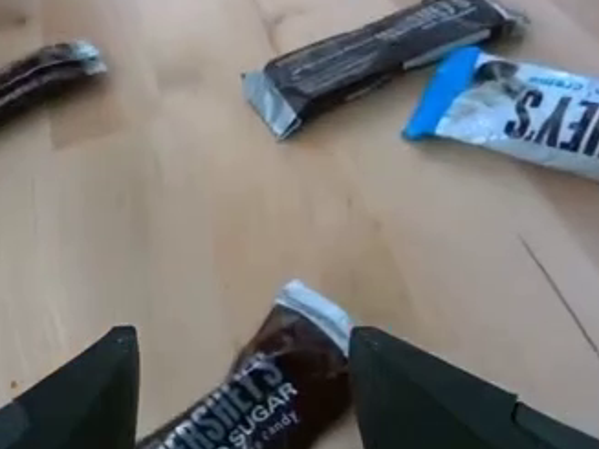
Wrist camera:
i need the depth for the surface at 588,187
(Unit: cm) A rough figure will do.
Roughly 17 cm.
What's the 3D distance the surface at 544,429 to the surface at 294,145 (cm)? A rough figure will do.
Approximately 13 cm.
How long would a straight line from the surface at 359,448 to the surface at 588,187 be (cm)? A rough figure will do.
My estimate is 9 cm.
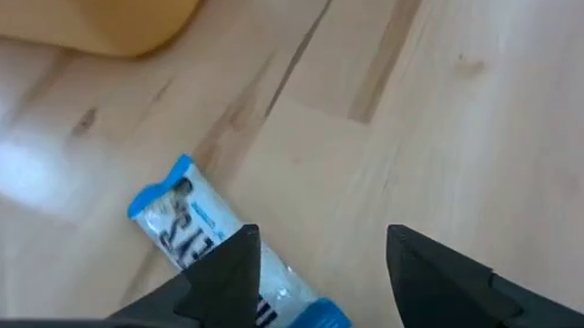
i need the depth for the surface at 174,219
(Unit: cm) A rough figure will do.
Roughly 14 cm.
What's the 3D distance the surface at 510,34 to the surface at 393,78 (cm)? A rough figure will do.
Approximately 6 cm.
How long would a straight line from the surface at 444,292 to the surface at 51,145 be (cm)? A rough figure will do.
My estimate is 18 cm.
